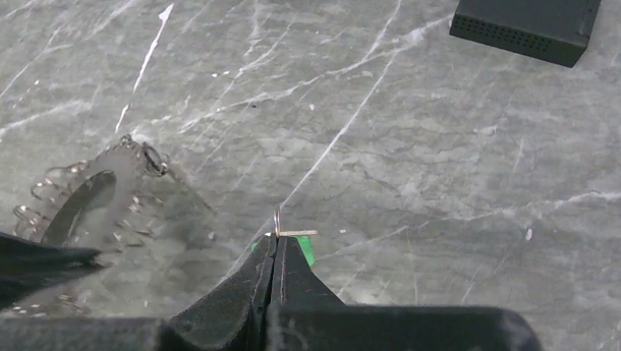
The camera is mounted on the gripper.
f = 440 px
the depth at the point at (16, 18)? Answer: Around 44.1 cm
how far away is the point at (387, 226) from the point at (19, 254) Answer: Around 22.7 cm
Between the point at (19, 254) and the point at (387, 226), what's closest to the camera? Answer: The point at (19, 254)
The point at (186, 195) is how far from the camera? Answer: Around 34.7 cm
